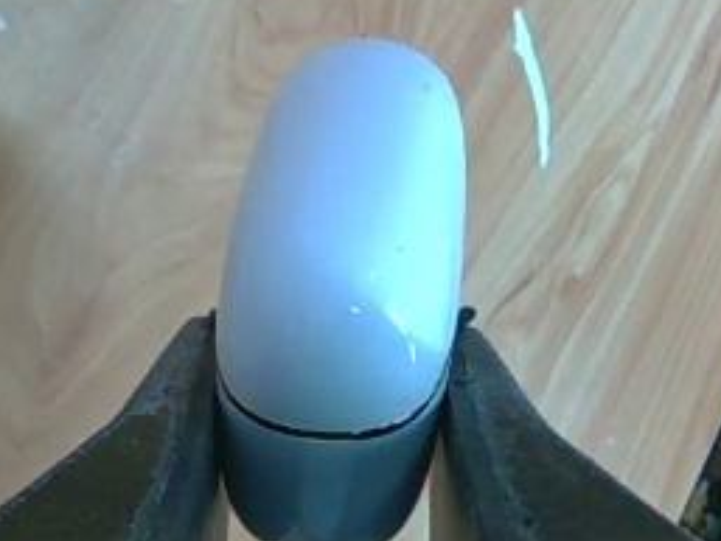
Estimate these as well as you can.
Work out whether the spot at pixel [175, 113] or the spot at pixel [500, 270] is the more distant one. the spot at pixel [500, 270]
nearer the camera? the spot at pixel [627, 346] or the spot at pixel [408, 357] the spot at pixel [408, 357]
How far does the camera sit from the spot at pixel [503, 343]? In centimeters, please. 25.6 centimetres
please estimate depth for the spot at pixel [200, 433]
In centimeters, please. 11.2 centimetres
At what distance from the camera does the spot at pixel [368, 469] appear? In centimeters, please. 11.2 centimetres
